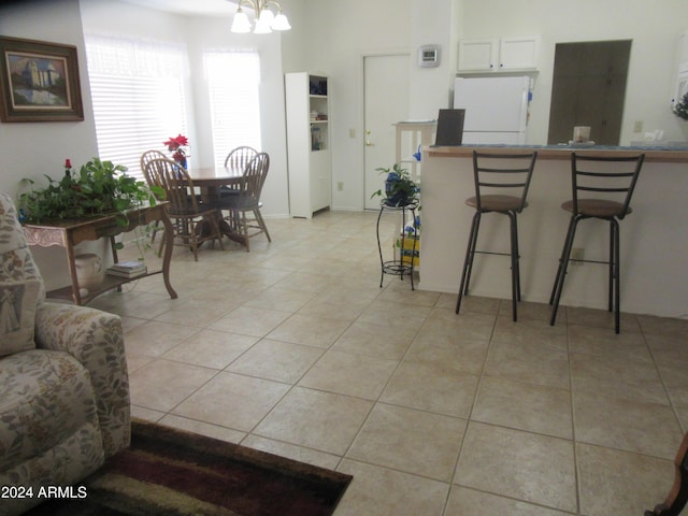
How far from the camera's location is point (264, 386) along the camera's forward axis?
249 cm

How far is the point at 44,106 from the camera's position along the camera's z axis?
3316 millimetres

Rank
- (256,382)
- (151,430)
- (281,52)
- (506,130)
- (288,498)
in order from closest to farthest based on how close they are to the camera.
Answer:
(288,498) → (151,430) → (256,382) → (506,130) → (281,52)

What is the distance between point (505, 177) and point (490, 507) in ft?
7.42

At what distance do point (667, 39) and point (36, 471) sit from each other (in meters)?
5.95

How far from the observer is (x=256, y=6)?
4086mm

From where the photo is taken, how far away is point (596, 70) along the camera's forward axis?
521 cm

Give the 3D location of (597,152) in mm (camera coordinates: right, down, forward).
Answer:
(1516, -634, 3053)

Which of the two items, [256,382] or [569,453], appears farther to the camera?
[256,382]

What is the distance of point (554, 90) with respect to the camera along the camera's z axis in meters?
5.38

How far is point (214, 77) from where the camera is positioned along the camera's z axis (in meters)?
6.05

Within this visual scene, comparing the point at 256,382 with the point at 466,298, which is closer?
the point at 256,382

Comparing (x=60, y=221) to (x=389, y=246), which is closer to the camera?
(x=60, y=221)

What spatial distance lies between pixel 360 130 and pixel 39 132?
3.95 metres

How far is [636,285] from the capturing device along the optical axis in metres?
3.29

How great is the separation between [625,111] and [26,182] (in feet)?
17.5

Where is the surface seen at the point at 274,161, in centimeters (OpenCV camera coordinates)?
(-85, -118, 627)

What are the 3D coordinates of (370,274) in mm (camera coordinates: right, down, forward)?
(217, 137, 4199)

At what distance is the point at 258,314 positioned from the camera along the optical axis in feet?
11.2

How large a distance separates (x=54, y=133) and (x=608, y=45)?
5090 mm

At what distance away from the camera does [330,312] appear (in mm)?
3420

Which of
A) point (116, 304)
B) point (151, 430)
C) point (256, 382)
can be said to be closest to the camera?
point (151, 430)

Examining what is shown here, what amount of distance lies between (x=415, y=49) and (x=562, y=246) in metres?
2.56
